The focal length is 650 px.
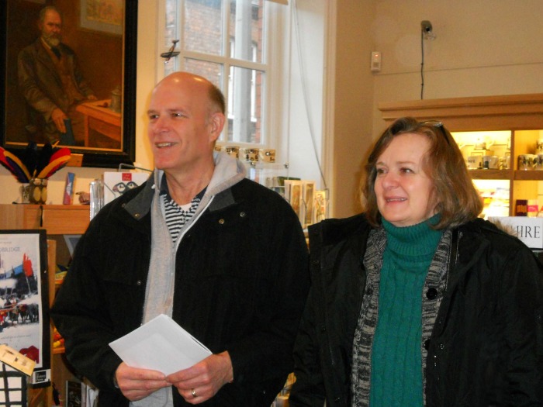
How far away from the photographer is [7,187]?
333cm

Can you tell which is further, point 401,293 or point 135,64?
point 135,64

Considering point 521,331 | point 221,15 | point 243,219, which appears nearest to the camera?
point 521,331

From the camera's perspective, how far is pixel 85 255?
204cm

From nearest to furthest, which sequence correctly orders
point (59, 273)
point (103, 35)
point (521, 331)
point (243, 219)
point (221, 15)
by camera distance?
point (521, 331) → point (243, 219) → point (59, 273) → point (103, 35) → point (221, 15)

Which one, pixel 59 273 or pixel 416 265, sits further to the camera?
pixel 59 273

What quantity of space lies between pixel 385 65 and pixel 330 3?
2.77ft

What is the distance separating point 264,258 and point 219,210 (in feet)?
0.66

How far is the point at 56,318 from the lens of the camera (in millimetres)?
2031

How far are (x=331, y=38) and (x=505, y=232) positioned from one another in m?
3.59

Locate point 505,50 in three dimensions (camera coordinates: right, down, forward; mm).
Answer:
(1817, -1187, 5086)

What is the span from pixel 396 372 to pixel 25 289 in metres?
1.56

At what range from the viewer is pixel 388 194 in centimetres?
173

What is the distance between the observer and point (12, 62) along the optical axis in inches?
130

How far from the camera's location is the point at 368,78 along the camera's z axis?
5551 mm

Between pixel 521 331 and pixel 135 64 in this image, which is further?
pixel 135 64

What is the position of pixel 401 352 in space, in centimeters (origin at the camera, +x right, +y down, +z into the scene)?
(33, 38, 165)

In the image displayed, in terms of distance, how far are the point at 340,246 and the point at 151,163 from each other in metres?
2.25

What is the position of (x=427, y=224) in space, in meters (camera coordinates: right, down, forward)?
(0.41, 0.06, 1.72)

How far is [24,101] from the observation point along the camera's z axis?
3338mm

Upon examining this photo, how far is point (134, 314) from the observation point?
6.37 ft

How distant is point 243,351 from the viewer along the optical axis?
1.86 metres

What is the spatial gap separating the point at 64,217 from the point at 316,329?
60.1 inches
